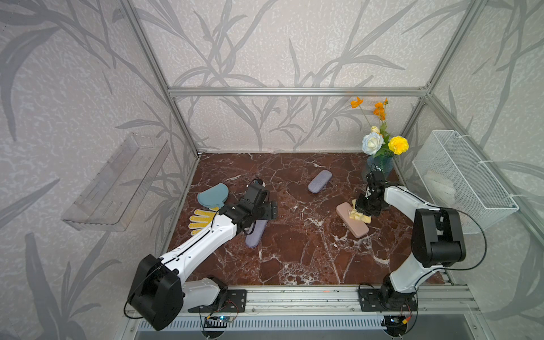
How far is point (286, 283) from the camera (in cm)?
79.3
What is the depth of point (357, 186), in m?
1.084
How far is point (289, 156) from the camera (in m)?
1.222
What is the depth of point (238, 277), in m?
0.807
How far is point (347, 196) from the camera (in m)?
1.042
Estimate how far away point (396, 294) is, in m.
0.639
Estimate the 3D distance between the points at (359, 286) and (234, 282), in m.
0.473
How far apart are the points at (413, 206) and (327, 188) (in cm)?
54.2
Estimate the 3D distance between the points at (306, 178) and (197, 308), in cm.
72.1
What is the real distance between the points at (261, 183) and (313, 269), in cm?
39.9
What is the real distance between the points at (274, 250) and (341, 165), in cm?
59.3
